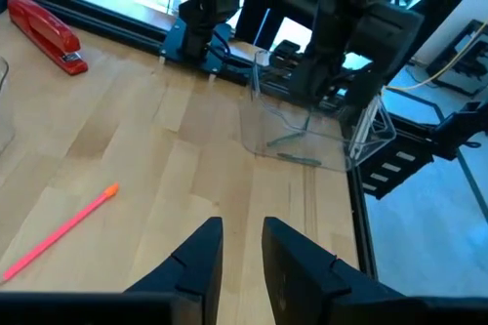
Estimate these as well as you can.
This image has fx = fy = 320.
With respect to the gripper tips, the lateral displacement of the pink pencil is 15.8 cm left.
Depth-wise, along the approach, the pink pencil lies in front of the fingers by 30.7 cm.
